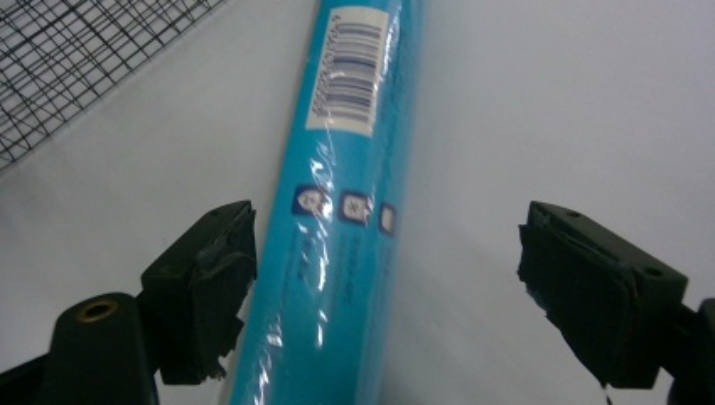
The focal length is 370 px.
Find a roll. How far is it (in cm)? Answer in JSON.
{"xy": [338, 220], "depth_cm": 12.8}
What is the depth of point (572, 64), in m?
0.20
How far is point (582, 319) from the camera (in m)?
0.07
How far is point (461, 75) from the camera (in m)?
0.21
